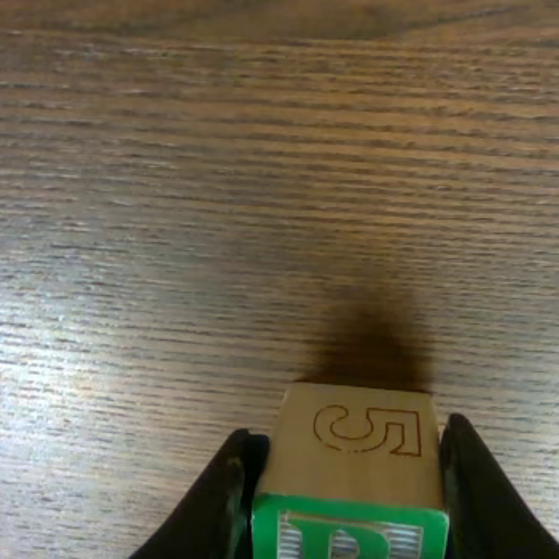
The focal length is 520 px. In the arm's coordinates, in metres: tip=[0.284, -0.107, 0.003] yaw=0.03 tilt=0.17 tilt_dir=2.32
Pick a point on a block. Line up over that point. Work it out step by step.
Block: pixel (347, 497)
Where the gripper would land: (330, 457)
Gap right in the picture: about 0.004 m
Gap up in the picture: about 0.008 m (measured parallel to the ground, though from here the point appears below the landing spot)
Picture right, in the arm's axes = (cos(yaw), sin(yaw)) = (cos(0.03), sin(0.03)) = (1.000, 0.030)
Picture up, in the arm's axes = (-sin(yaw), cos(yaw)) = (-0.030, 1.000)
Move = gap right * picture right + gap up * picture up = 0.004 * (1.000, 0.030) + 0.008 * (-0.030, 1.000) = (0.004, 0.008) m
Target = tip + move = (0.284, -0.107) + (0.004, 0.008) = (0.288, -0.099) m
Distance to move = sqrt(0.004^2 + 0.008^2) = 0.009 m
Lined up to begin with (within 0.02 m)? 0.009 < 0.02, so yes
